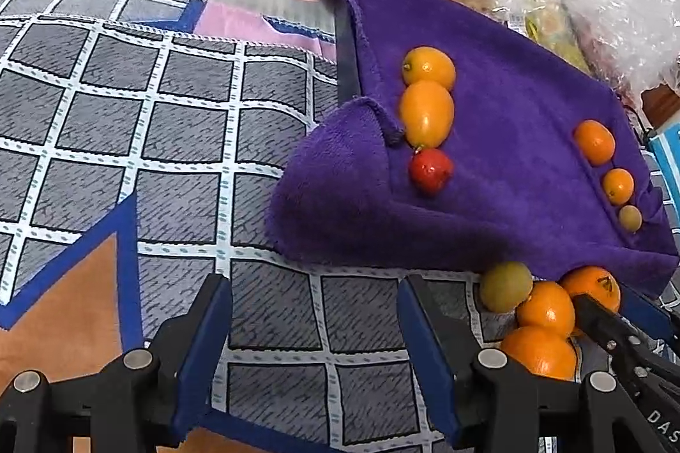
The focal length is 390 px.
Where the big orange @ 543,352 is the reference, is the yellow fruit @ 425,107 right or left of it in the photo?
left
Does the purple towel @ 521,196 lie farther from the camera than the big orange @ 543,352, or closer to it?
farther
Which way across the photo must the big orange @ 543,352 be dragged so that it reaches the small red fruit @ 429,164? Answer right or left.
left
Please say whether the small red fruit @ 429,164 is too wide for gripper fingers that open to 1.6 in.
no
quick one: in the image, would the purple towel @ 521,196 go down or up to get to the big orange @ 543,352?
down
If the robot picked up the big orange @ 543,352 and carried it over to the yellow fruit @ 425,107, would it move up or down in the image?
up
